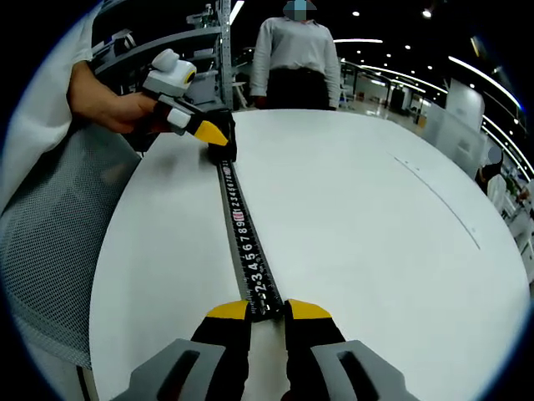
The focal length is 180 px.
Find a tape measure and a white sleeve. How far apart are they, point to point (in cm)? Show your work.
Tape measure: pixel (256, 283), depth ≈ 12.6 cm
White sleeve: pixel (264, 58), depth ≈ 71.0 cm
Gap in the image plane ≈ 89.1 cm
Depth gap = 71.0 - 12.6 = 58.4 cm
Distance = sqrt(gap in the image plane^2 + depth gap^2) = sqrt(89.1^2 + 58.4^2) = 106.5 cm
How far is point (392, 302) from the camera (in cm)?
11.3
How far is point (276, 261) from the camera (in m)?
0.149
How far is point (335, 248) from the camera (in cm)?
15.5
